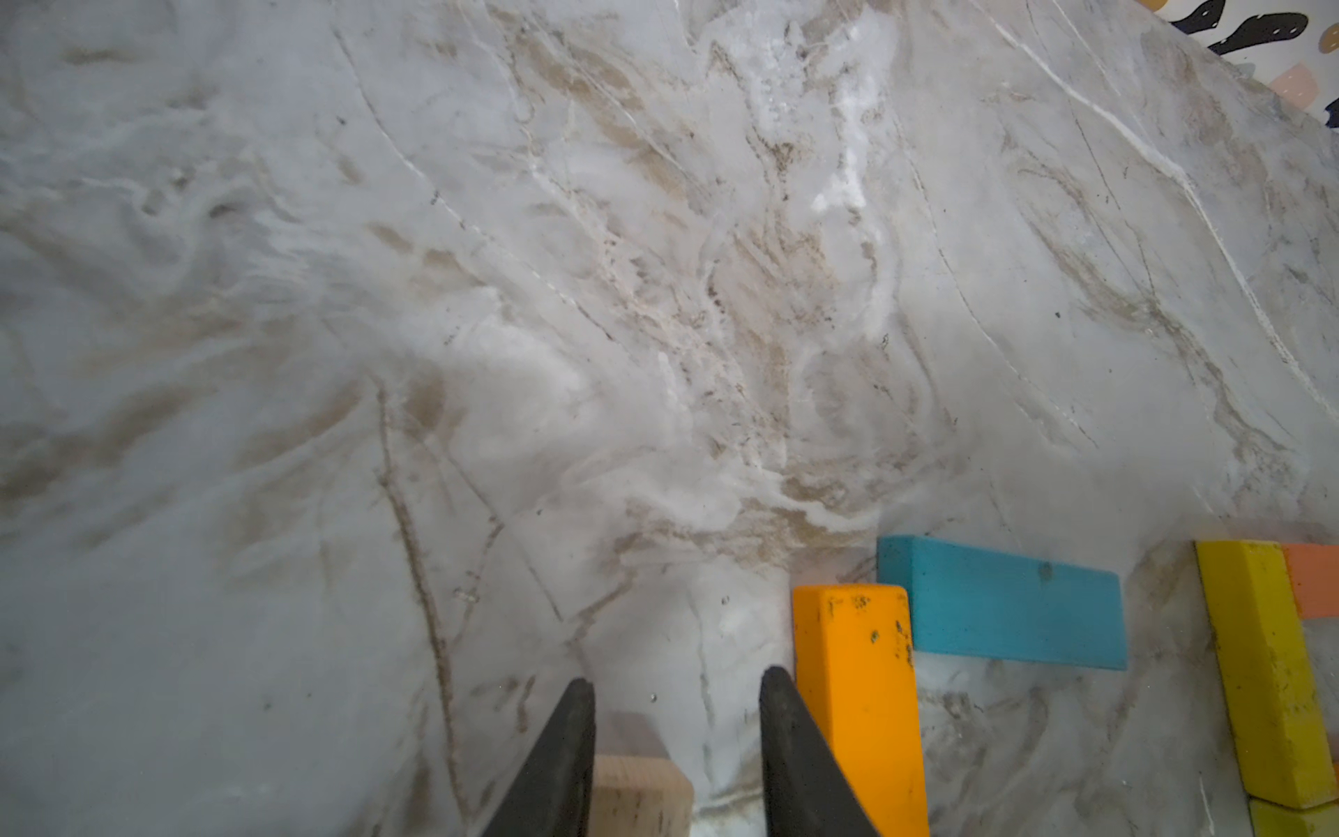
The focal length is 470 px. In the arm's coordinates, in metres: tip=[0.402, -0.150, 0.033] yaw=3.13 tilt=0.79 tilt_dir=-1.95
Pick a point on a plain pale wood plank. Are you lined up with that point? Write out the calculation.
Plain pale wood plank: pixel (637, 798)
Going straight down, the gripper lands at: (631, 677)
Offset right in the image ≈ 0.000 m
Offset up in the image ≈ -0.021 m
Image right, in the arm's axes = (cos(yaw), sin(yaw)) = (cos(3.13), sin(3.13)) = (-1.000, 0.012)
Image up, in the arm's axes = (-sin(yaw), cos(yaw)) = (-0.012, -1.000)
Move = offset right × image right + offset up × image up = 0.000 × (-1.000, 0.012) + (-0.021) × (-0.012, -1.000) = (0.000, 0.021) m
New position = tip + move = (0.402, -0.150) + (0.000, 0.021) = (0.402, -0.129) m
Distance to move = √(0.000² + 0.021²) = 0.021 m
Lined up (within 0.02 m)? 0.021 ≥ 0.02, so no
